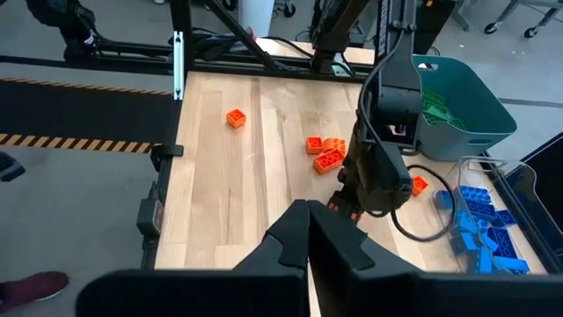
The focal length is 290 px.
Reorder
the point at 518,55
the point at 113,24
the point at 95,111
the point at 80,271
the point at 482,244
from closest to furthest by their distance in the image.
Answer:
the point at 482,244 < the point at 80,271 < the point at 95,111 < the point at 113,24 < the point at 518,55

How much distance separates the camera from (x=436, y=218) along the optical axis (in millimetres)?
578

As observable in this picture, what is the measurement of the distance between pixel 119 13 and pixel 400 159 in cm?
265.7

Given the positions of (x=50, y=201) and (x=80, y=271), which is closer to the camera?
(x=80, y=271)

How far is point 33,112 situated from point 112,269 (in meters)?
1.073

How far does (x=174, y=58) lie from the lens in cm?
64.7

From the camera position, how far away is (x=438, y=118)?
71.5 centimetres

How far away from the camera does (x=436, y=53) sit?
262.9 cm

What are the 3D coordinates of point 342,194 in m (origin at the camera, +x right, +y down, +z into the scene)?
(0.100, 0.057, 0.480)

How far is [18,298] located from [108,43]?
3.376ft

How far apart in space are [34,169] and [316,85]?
1476 millimetres

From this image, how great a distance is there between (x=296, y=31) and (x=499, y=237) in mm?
2352

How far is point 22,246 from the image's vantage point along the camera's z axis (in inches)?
46.90

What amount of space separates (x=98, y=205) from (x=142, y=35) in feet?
4.591

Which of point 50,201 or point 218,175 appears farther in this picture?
point 50,201

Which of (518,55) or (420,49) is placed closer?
(420,49)

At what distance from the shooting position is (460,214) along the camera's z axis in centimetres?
55.6

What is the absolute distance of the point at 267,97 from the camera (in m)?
0.715

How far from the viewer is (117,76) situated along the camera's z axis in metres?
1.877

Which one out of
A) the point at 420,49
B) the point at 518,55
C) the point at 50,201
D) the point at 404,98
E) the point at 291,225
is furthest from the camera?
the point at 518,55

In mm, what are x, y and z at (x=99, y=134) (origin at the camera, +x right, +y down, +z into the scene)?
(-1013, -144, 1569)

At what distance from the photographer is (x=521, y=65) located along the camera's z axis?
9.164ft

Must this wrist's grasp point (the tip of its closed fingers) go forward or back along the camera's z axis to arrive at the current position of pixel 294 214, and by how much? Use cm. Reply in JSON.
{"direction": "back", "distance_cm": 2.0}

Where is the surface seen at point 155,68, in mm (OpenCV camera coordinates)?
(-314, -227, 700)

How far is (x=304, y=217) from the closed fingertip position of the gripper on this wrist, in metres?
0.023

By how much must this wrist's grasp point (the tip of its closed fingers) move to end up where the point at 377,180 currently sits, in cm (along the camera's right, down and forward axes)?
(10.5, 0.7, 23.7)

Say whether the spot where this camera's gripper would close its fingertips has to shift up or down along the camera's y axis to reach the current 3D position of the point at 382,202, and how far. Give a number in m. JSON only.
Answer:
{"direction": "down", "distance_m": 0.036}
